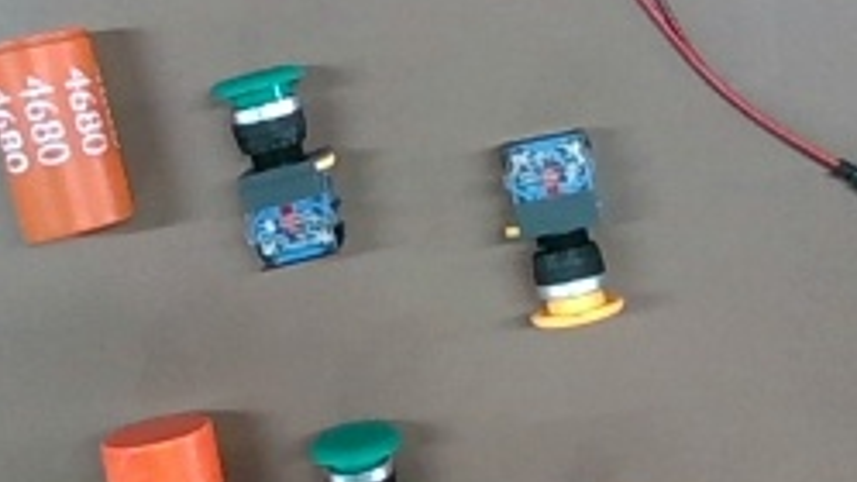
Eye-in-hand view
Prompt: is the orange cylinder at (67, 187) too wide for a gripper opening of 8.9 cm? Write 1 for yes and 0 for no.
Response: 0

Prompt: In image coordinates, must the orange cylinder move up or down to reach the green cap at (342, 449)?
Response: down

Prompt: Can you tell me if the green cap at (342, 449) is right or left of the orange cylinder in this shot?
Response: right

